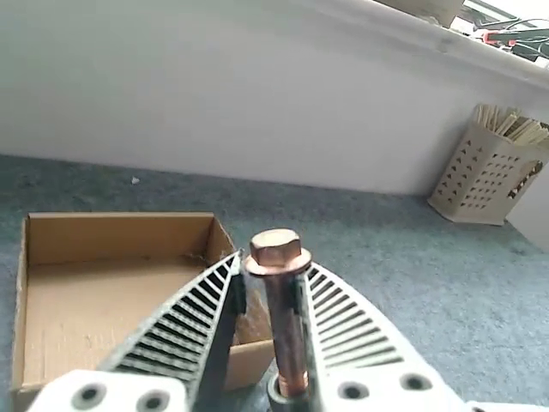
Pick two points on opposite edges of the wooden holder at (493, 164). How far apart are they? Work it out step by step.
True size ≈ 15.2 cm
Opposite edges: (464, 222), (509, 140)
Size in the image = √((509 - 464)² + (222 - 140)²) = 94 px
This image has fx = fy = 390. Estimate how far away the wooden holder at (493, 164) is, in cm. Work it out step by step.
Distance from the camera = focal length · true size / size in the image = 390 · 15.2 / 94 = 63.1 cm
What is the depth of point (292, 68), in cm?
48.9
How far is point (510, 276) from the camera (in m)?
0.537
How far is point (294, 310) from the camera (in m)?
0.122
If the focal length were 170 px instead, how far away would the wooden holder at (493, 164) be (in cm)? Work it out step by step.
Distance from the camera = focal length · true size / size in the image = 170 · 15.2 / 94 = 27.5 cm
